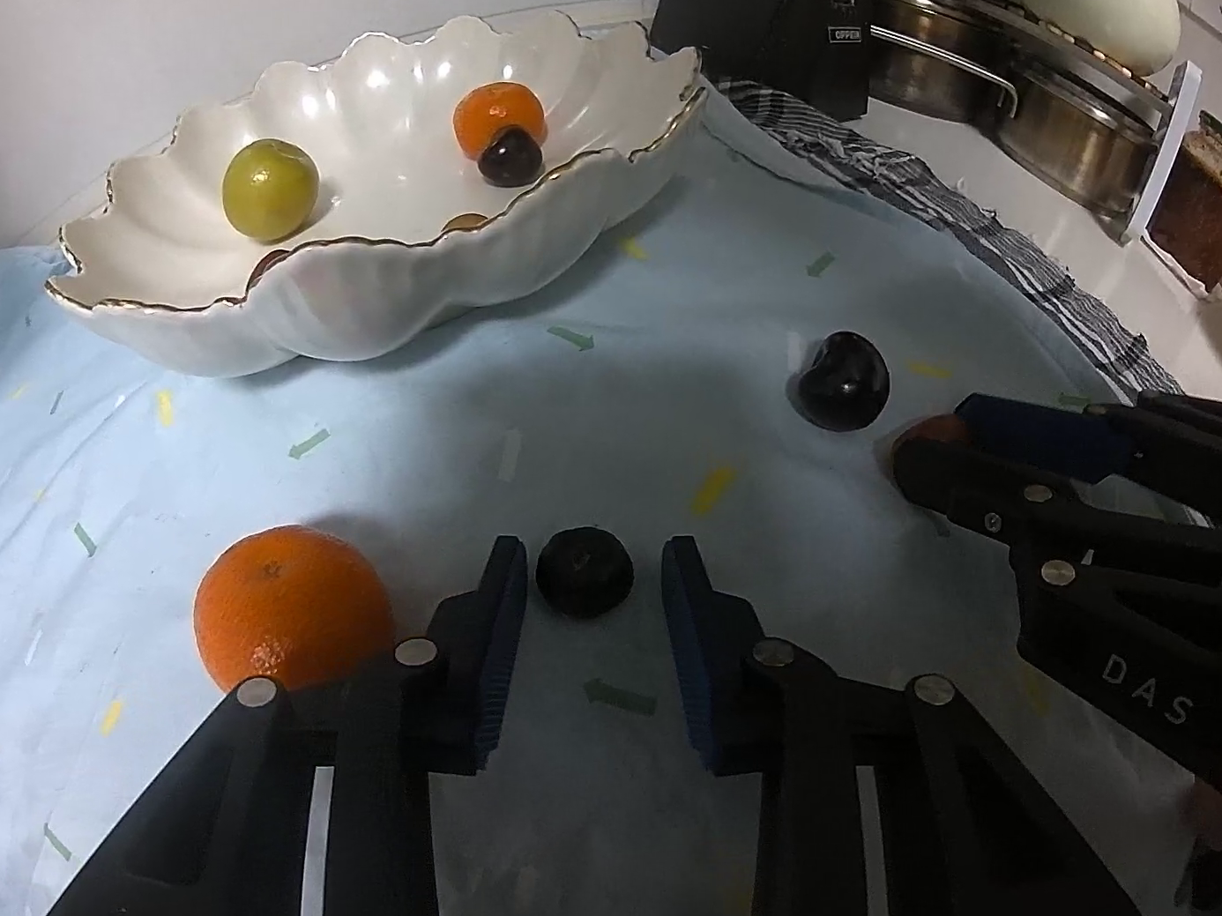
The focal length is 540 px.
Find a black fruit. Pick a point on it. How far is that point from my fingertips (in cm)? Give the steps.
Where the fingertips would meet: pixel (592, 555), depth ≈ 13.1 cm
Black fruit: pixel (582, 568), depth ≈ 11.6 cm
Ahead = object depth − fingertip depth = 11.6 − 13.1 = -1.5 cm
Right of the fingertips ≈ -0.2 cm
Down from the fingertips ≈ -0.1 cm
Total distance = √(ahead² + right² + down²) = √((-1.5)² + (-0.2)² + (-0.1)²) = 1.5 cm
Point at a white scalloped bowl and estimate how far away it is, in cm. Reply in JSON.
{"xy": [166, 281], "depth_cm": 18.0}
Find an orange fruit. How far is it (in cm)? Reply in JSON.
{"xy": [293, 607], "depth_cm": 8.9}
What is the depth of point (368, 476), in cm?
14.3
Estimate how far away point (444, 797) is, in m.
0.091
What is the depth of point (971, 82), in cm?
31.4
